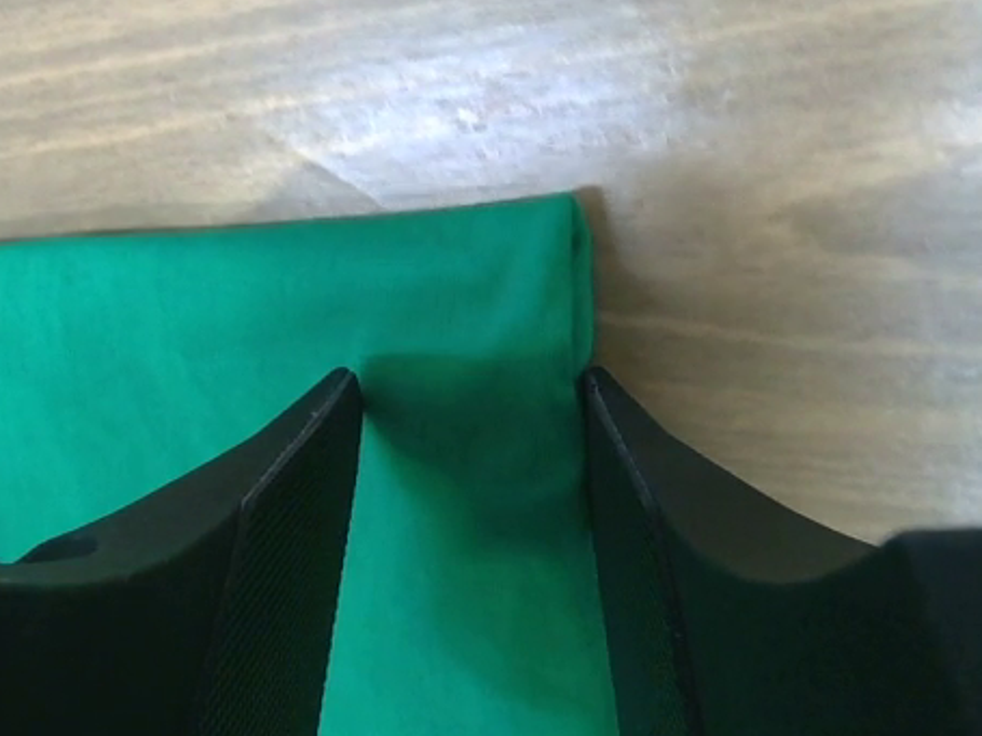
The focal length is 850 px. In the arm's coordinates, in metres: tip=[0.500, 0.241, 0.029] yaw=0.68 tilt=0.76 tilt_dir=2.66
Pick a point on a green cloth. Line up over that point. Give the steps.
Green cloth: at (3, 391)
Where the gripper would land: (465, 388)
Gap right in the picture ≈ -0.114 m
Gap up in the picture ≈ -0.012 m
Picture right, in the arm's axes = (cos(yaw), sin(yaw)) = (cos(0.68), sin(0.68)) = (0.778, 0.629)
Picture up, in the arm's axes = (-sin(yaw), cos(yaw)) = (-0.629, 0.778)
Move = gap right × picture right + gap up × picture up = -0.114 × (0.778, 0.629) + (-0.012) × (-0.629, 0.778) = (-0.081, -0.081) m
Target = tip + move = (0.500, 0.241) + (-0.081, -0.081) = (0.419, 0.160) m
Distance to move = √((-0.081)² + (-0.081)²) = 0.115 m
Already lined up (within 0.02 m)? 0.115 ≥ 0.02, so no
